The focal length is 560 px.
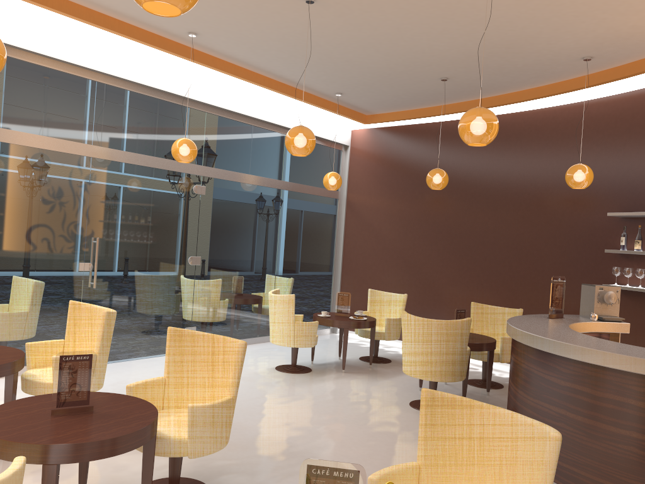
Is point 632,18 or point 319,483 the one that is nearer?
point 319,483

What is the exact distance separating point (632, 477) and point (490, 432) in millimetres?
1667

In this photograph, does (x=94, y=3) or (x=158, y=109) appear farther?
(x=158, y=109)

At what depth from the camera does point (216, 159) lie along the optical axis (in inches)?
318

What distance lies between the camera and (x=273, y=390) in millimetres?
6226

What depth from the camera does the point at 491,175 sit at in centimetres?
852

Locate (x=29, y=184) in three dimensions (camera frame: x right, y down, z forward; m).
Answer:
(-3.19, -0.62, 6.08)

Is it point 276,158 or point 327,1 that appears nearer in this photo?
point 327,1

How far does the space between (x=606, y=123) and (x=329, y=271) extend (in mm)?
5115

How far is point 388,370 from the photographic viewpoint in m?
7.60

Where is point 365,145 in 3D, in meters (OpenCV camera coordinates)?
(0.79, -1.76, 10.18)

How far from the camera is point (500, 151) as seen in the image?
27.7 ft

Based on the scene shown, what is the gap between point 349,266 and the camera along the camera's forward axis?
1029cm

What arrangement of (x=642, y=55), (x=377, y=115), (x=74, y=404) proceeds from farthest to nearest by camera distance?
(x=377, y=115) > (x=642, y=55) > (x=74, y=404)

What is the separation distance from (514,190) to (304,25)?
406cm

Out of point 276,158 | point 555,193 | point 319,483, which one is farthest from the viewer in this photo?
point 276,158

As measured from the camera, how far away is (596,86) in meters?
6.95

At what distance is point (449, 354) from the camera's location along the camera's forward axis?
18.6 ft

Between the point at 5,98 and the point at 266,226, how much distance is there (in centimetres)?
411

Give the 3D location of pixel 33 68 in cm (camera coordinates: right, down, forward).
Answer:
(-313, -188, 605)

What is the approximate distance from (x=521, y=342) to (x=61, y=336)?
5023 mm

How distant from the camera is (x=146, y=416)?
119 inches

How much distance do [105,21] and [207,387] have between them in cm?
436
